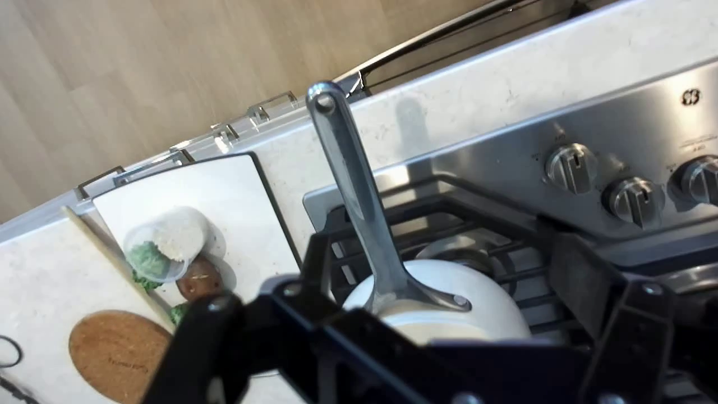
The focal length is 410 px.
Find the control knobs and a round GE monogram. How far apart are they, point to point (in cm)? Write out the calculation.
Control knobs: at (571, 168), depth ≈ 38.1 cm
Round GE monogram: at (690, 96), depth ≈ 35.9 cm
Gap across the image ≈ 11.0 cm
Depth gap = 38.1 - 35.9 = 2.2 cm
Total distance = sqrt(gap across the image^2 + depth gap^2) = sqrt(11.0^2 + 2.2^2) = 11.2 cm
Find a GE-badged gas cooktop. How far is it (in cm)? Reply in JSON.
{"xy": [497, 159], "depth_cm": 40.4}
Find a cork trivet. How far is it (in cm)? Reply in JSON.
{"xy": [118, 340], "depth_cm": 57.3}
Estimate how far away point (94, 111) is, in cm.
148.0
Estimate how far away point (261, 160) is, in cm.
44.8
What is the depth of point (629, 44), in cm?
35.7
